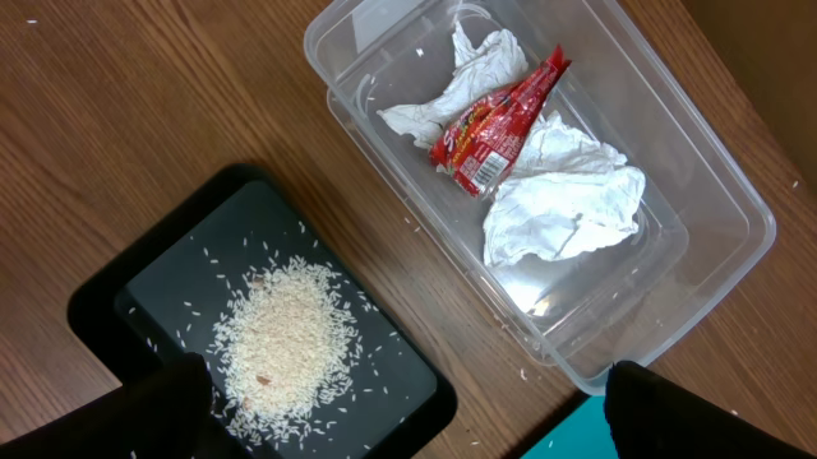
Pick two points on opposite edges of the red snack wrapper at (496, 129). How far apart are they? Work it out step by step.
True size: about 12.4 cm
Edges: (453, 177), (564, 58)
Apparent size = sqrt((564 - 453)^2 + (177 - 58)^2) = 163 px
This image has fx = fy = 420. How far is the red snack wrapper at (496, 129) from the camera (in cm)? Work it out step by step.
Distance = focal length * true size / apparent size = 420 * 12.4 / 163 = 32.0 cm
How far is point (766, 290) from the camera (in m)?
0.41
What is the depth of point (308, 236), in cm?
35.7
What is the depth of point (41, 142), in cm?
33.8
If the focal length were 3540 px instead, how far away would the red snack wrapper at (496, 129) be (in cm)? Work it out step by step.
Distance = focal length * true size / apparent size = 3540 * 12.4 / 163 = 269.3 cm
